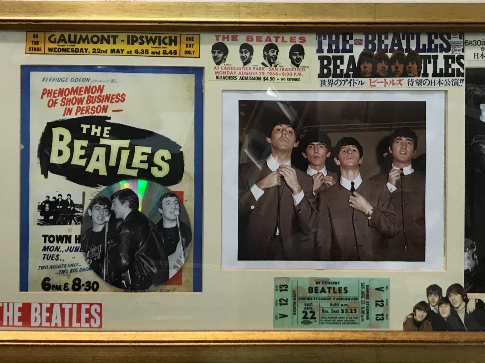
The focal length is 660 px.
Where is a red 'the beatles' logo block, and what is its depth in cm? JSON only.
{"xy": [46, 314], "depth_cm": 73.3}
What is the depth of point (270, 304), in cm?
73.2
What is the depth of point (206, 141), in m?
0.734
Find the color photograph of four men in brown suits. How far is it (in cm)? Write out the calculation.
Pixel: (332, 198)
Opposite edges: (238, 198), (425, 198)
Apparent size = 425 - 238 = 187 px
Physical size: about 20.7 cm
Depth = focal length * physical size / apparent size = 660 * 20.7 / 187 = 73.1 cm
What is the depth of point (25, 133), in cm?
73.4
